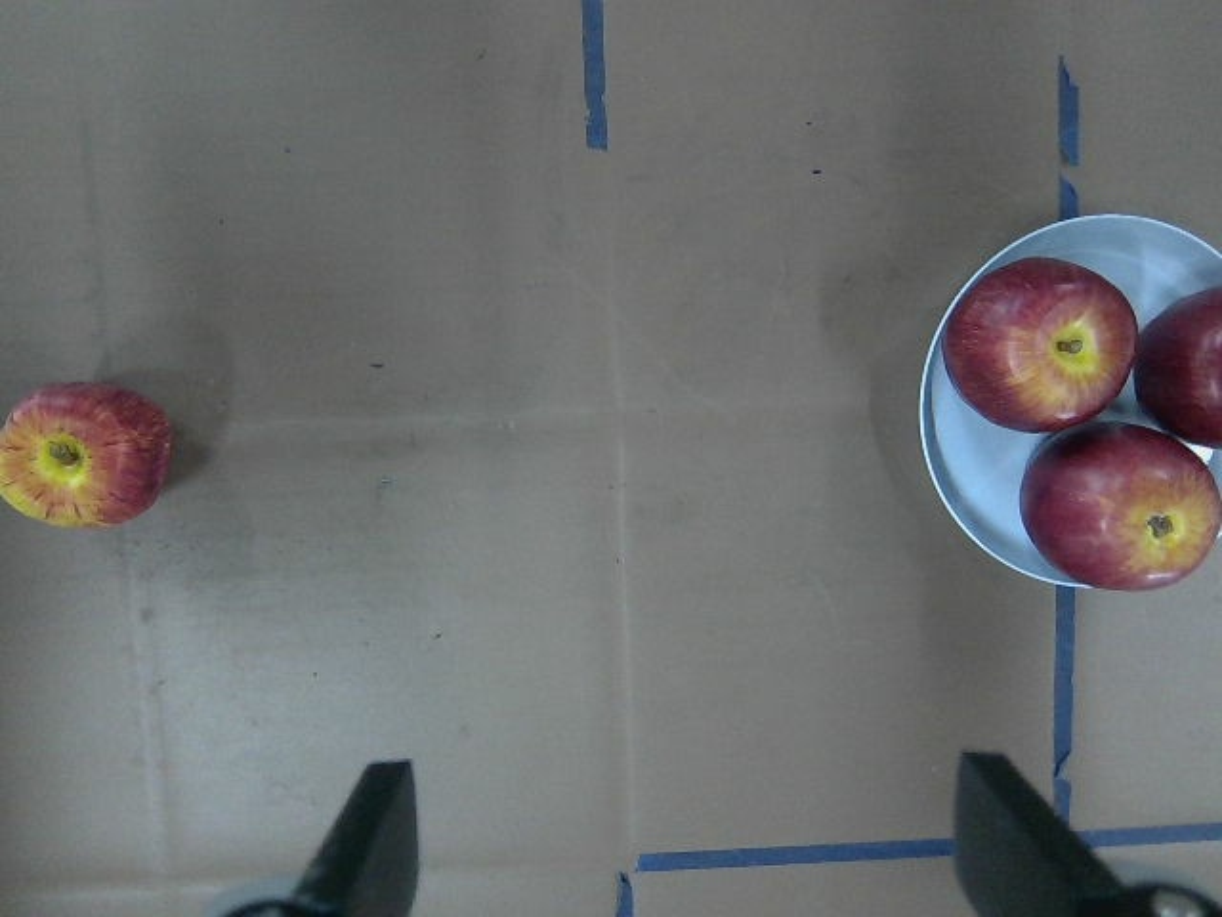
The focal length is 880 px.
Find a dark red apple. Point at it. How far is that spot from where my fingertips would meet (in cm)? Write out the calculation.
Where the fingertips would meet: pixel (682, 784), depth: about 16.0 cm
Dark red apple: pixel (1117, 501), depth: about 38.7 cm
Forward = object depth - fingertip depth = 38.7 - 16.0 = 22.7 cm
Right of the fingertips: about 20.7 cm
Down from the fingertips: about -3.8 cm
Total distance = sqrt(forward^2 + right^2 + down^2) = sqrt(22.7^2 + 20.7^2 + (-3.8)^2) = 31.0 cm
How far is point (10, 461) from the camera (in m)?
0.376
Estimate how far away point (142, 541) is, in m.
0.445
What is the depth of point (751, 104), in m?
0.434
